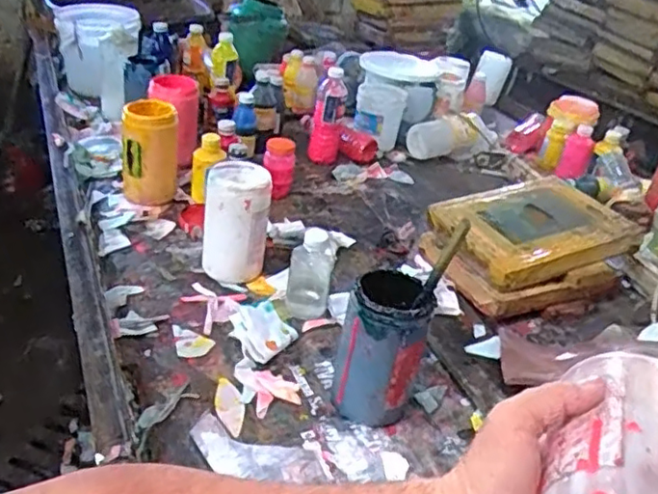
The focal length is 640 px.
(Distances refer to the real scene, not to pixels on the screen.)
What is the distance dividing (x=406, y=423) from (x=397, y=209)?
0.56 m

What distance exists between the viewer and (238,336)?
2.804ft

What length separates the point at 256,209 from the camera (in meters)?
0.92

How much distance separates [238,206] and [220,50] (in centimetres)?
66.3

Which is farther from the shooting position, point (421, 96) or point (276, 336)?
point (421, 96)

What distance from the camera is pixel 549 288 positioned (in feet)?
3.24

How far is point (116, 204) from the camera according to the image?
1.15 metres

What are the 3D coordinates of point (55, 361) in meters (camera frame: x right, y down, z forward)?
(-0.893, 0.372, 2.053)

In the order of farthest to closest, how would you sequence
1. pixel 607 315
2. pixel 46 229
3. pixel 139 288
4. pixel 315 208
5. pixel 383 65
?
1. pixel 46 229
2. pixel 383 65
3. pixel 315 208
4. pixel 607 315
5. pixel 139 288

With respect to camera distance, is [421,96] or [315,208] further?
[421,96]

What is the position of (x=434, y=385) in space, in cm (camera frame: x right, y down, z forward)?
(13.8, 18.2, 85.6)

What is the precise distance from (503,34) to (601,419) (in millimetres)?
2200

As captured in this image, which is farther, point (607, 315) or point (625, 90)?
point (625, 90)

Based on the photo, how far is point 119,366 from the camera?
809mm

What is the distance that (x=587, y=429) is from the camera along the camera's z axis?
0.38 meters

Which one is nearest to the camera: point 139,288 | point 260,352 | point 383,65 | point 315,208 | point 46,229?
point 260,352

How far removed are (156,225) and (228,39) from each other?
0.55 meters

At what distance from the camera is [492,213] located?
3.525 ft

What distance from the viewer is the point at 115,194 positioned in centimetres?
117.0

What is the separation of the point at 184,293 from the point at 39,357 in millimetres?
1340

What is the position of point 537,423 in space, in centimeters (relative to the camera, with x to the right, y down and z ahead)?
(12.2, 10.4, 38.5)

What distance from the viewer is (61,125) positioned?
55.04 inches

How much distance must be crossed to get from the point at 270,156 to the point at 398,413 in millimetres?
586
